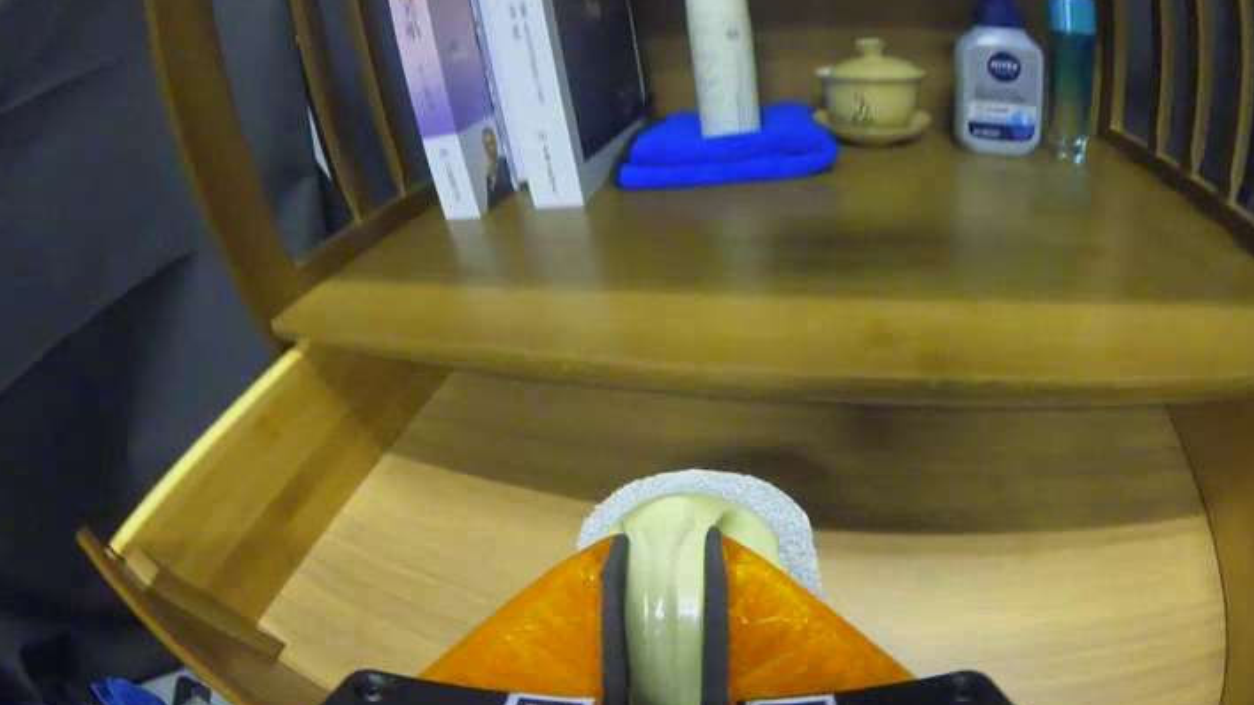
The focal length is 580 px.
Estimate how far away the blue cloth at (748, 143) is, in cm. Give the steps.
Actual size ≈ 12.7 cm
Endpoints: (628, 156), (829, 136)
Apparent size = √((829 - 628)² + (156 - 136)²) = 202 px
Depth = focal length · actual size / apparent size = 580 · 12.7 / 202 = 36.5 cm
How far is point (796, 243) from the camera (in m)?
0.268
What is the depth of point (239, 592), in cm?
19.8
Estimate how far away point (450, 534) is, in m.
0.259
